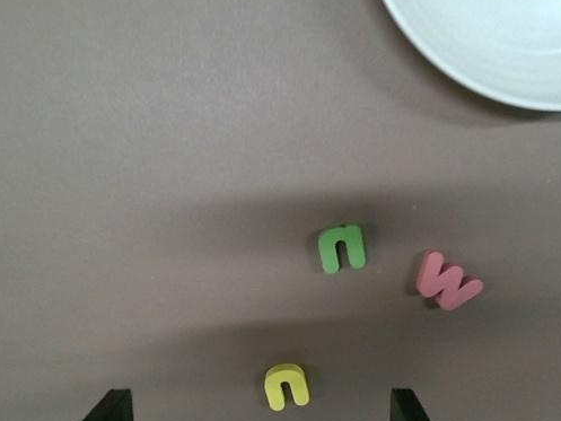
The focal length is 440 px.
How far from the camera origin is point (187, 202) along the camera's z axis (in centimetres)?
23.5

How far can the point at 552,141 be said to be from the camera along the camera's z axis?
0.228 metres

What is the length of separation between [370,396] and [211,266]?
0.121 meters

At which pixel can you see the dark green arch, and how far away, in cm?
(357, 244), 23.0 cm

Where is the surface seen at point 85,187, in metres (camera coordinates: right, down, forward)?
(-0.104, -0.012, 0.235)

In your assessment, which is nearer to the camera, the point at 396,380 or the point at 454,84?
the point at 454,84

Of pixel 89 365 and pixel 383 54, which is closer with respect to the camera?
pixel 383 54

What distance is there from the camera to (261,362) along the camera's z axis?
249mm

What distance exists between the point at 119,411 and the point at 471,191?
0.643ft

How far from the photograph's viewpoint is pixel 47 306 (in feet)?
0.803

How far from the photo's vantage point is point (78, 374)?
0.251 metres

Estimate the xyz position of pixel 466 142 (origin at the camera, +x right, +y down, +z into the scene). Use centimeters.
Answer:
(9.8, -3.5, 22.9)

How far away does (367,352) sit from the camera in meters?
0.247

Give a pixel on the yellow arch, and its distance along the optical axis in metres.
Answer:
(287, 371), 0.243 metres

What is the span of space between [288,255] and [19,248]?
0.147m

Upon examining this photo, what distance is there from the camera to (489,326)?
0.244 metres

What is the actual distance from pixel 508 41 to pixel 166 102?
17.3cm

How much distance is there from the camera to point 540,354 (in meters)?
0.246
